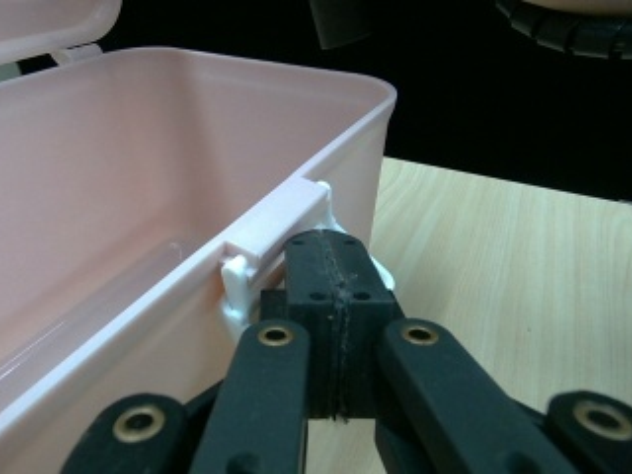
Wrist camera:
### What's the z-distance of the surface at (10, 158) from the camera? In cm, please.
I'd say 18.9 centimetres.

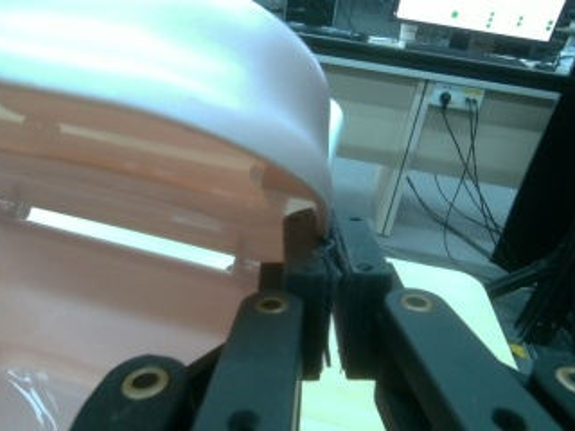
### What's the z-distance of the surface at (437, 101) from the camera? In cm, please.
I'd say 139.3 centimetres.

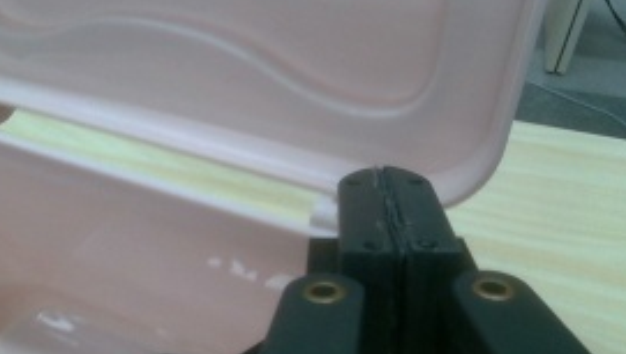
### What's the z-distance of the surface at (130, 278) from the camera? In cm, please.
I'd say 21.9 centimetres.

